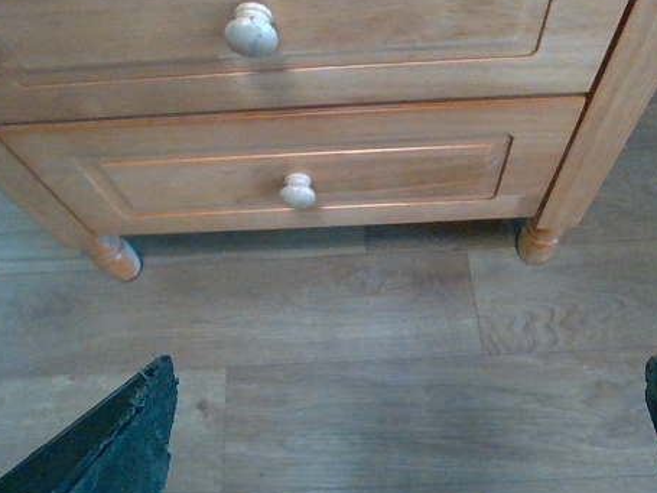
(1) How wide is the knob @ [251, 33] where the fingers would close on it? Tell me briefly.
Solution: 0.023m, roughly.
